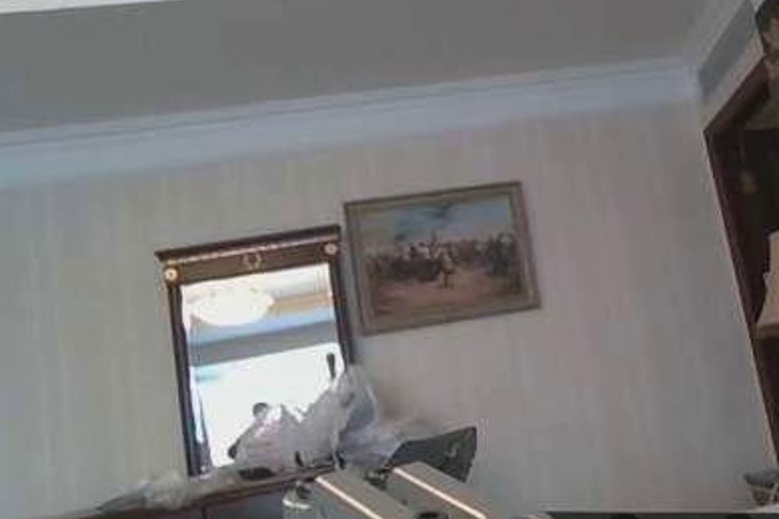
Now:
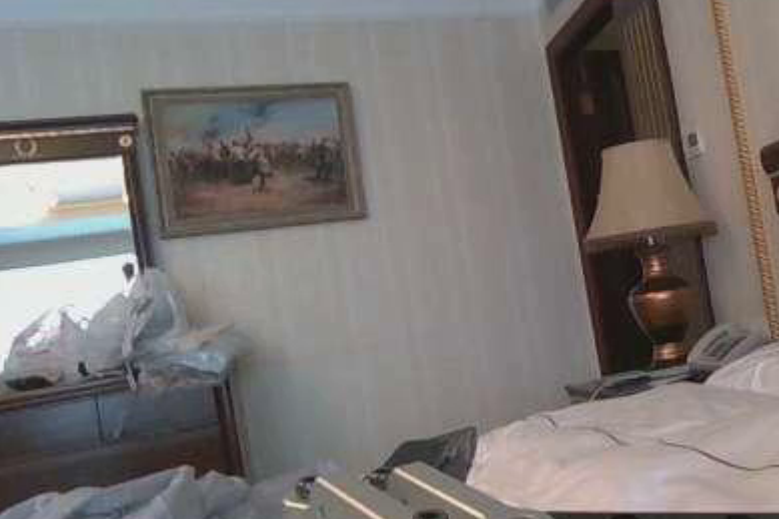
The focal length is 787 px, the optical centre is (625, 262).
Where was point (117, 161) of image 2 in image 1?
[323, 268]
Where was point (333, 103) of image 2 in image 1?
[507, 201]
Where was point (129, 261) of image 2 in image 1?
[333, 353]
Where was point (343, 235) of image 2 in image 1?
[519, 325]
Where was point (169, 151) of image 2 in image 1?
[366, 255]
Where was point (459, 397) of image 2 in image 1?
[634, 482]
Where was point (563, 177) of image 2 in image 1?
[728, 257]
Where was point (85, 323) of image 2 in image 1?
[300, 416]
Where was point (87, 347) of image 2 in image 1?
[301, 440]
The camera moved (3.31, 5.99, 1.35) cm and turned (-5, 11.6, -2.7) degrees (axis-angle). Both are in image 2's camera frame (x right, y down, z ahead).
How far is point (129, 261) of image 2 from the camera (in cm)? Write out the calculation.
In image 1: (333, 353)
Lens distortion: small
Without the rotation = (333, 353) rotated by (5, -11.6, 2.7) degrees = (134, 270)
Shift in y = 270 − 261 = 9 px, too small to triangulate
Depth ≈ 306.0 cm
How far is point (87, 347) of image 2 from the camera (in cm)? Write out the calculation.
In image 1: (301, 440)
Lens distortion: small
Without the rotation = (301, 440) rotated by (5, -11.6, 2.7) degrees = (94, 364)
Shift in y = 364 − 347 = 17 px
Pixels from centre = 364 − 262 = 102 px
Depth = (focal length × move down − pixels from centre × move ahead) ÷ shift = (787 × 5.99 − 102 × 1.35) ÷ 17 = (4714.13 − 137.7) ÷ 17 = 4576.43 ÷ 17 = 269.2 cm
